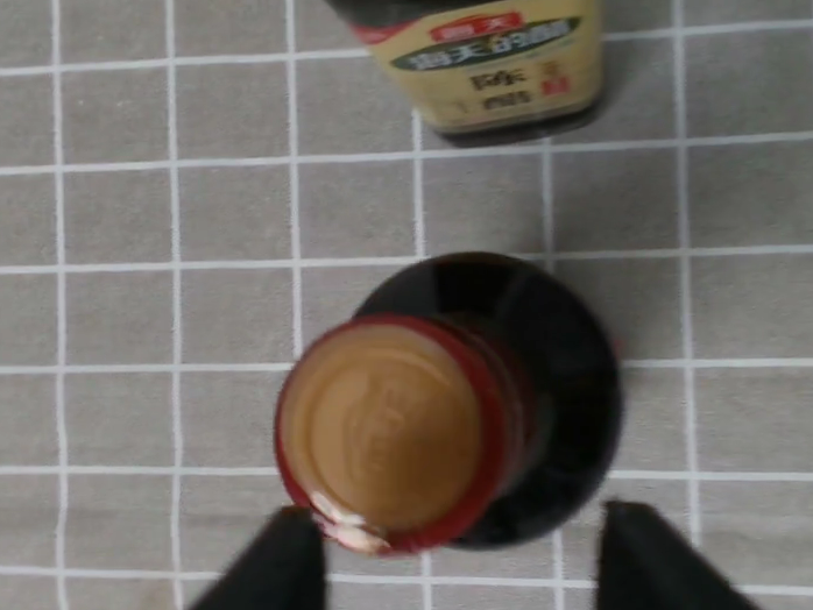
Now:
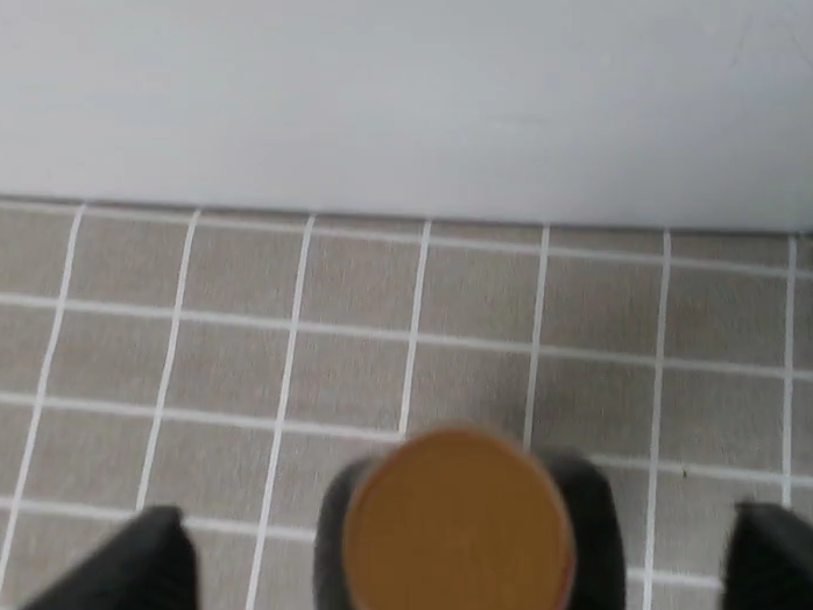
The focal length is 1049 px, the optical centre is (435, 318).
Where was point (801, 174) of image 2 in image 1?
out of view
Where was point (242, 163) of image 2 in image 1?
out of view
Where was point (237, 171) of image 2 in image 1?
out of view
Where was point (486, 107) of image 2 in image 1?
out of view
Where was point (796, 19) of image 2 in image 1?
out of view
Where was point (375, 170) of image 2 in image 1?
out of view
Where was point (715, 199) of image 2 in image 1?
out of view
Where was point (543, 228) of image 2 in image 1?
out of view
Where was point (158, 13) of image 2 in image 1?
out of view
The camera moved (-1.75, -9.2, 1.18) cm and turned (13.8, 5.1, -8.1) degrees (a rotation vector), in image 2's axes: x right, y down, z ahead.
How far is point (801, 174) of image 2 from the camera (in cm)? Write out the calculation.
Match in image 1: out of view, so can't triangulate
Estimated depth ≈ 36.7 cm
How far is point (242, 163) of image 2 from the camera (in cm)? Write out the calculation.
Match in image 1: out of view, so can't triangulate
Estimated depth ≈ 39.7 cm
